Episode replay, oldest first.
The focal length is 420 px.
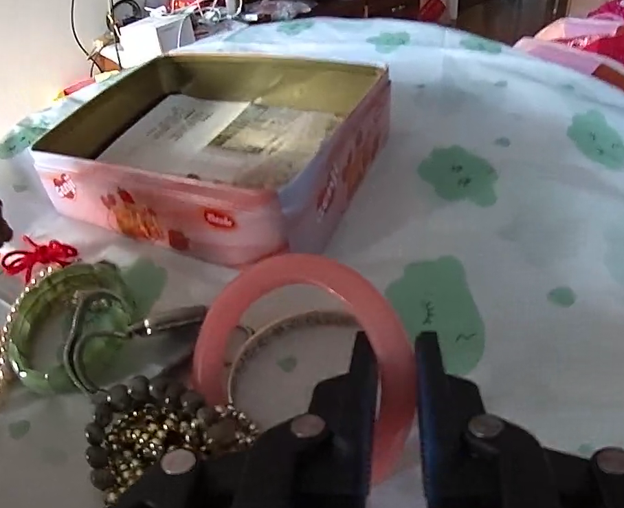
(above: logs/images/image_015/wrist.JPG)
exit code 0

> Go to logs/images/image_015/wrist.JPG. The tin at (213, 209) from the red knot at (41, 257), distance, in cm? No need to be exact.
12 centimeters
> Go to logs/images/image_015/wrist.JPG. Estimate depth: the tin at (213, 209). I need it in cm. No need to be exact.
18 centimeters
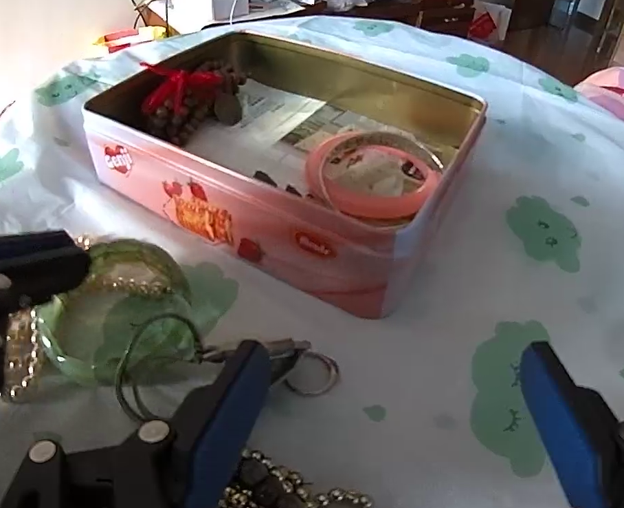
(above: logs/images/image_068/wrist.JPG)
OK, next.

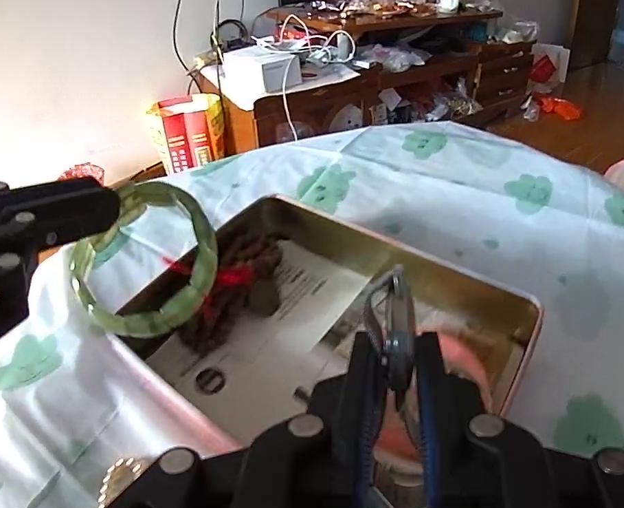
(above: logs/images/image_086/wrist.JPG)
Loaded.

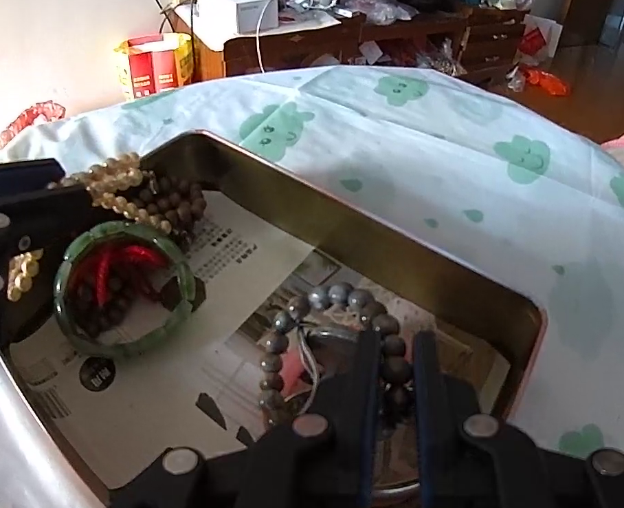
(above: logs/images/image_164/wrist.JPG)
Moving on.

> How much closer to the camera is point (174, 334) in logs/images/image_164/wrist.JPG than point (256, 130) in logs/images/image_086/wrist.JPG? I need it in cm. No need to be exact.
97 centimeters
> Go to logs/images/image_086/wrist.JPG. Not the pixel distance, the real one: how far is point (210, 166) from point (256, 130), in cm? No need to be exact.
80 centimeters
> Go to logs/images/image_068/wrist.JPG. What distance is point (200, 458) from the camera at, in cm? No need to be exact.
7 centimeters
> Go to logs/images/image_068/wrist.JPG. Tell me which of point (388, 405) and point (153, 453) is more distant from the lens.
Point (388, 405)
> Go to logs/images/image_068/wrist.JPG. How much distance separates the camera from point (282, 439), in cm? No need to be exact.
14 centimeters
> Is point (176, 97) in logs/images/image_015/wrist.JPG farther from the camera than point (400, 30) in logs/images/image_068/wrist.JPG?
Nope
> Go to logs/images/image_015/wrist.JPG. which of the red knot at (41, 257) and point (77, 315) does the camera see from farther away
The red knot at (41, 257)
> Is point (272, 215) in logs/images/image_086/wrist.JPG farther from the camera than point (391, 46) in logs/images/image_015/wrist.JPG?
Nope
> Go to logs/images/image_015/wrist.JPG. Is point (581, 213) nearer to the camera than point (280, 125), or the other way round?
Point (581, 213)
